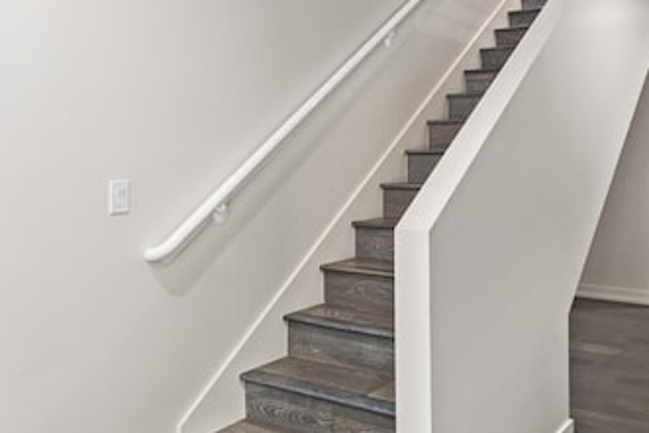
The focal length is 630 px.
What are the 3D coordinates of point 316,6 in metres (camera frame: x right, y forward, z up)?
(-0.03, 2.86, 0.97)

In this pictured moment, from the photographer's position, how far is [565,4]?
2.47 meters

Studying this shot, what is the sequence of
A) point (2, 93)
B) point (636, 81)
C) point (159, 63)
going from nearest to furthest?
point (2, 93), point (159, 63), point (636, 81)

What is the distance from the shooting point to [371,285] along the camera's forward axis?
2733 mm

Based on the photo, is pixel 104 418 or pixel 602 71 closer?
pixel 104 418

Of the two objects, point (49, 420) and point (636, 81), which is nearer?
point (49, 420)

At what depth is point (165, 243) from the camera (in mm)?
2272

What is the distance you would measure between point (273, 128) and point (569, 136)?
4.15ft

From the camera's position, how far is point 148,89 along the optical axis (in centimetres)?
224

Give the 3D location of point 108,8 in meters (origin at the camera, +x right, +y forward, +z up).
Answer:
(-0.68, 2.11, 0.68)

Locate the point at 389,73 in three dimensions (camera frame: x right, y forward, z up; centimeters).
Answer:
(34, 324, 75)

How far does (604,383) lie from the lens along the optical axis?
3345 millimetres

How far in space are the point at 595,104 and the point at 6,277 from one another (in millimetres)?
2462

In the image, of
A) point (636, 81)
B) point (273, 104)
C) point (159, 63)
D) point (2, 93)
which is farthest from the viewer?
point (636, 81)

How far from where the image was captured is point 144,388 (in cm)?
234

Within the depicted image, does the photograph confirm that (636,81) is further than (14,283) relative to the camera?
Yes

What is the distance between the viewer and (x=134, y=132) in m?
2.22

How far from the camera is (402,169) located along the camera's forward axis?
340 centimetres

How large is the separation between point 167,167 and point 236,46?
0.57 metres

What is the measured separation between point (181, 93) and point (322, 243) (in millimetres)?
979

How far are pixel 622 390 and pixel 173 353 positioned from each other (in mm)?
2282

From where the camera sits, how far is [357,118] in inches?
122

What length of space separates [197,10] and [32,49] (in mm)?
624
